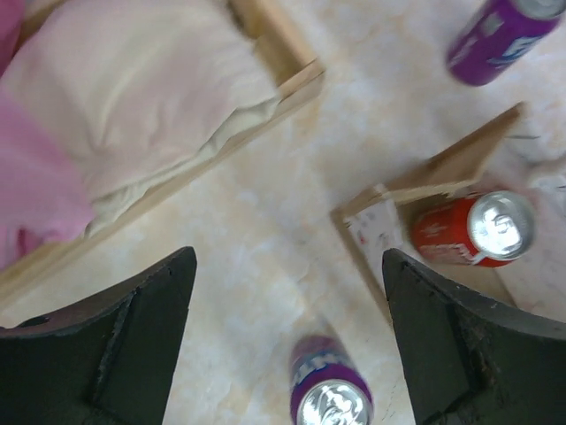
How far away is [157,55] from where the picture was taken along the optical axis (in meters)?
0.325

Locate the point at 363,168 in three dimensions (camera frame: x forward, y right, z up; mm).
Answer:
(389, 85, 50)

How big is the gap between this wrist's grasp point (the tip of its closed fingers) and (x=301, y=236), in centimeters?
23.0

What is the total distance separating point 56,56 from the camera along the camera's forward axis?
29.6cm

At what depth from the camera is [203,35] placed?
1.072ft

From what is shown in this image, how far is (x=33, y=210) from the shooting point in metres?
0.195

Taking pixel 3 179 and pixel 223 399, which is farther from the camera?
pixel 223 399

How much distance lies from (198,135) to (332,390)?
0.228 meters

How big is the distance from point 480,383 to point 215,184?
0.340 metres

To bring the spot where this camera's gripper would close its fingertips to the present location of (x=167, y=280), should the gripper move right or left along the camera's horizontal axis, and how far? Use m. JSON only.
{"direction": "left", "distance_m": 0.042}

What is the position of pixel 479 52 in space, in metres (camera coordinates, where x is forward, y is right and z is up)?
(0.347, 0.195, 0.163)

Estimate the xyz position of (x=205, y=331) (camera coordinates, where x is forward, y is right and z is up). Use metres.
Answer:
(0.365, -0.087, -0.125)

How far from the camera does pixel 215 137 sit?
1.028 feet

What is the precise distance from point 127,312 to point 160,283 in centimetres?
2.2

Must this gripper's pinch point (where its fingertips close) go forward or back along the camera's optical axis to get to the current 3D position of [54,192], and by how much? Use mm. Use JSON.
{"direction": "forward", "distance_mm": 60}

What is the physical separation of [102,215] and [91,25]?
17.1cm

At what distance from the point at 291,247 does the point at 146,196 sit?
0.517 ft

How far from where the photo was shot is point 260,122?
1.040 feet

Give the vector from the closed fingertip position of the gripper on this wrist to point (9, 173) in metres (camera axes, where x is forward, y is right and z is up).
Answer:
(0.022, -0.141, 0.039)

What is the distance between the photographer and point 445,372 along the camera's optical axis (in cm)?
8.9

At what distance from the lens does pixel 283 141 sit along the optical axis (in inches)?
15.38

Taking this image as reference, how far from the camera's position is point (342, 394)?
25.2cm

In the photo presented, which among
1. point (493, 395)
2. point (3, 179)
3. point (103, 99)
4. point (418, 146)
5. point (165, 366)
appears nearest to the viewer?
point (493, 395)

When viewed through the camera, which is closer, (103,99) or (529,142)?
(103,99)

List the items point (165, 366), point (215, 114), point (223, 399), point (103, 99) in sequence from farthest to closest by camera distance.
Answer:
point (223, 399) → point (103, 99) → point (215, 114) → point (165, 366)

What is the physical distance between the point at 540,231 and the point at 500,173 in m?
0.059

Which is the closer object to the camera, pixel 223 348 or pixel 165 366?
pixel 165 366
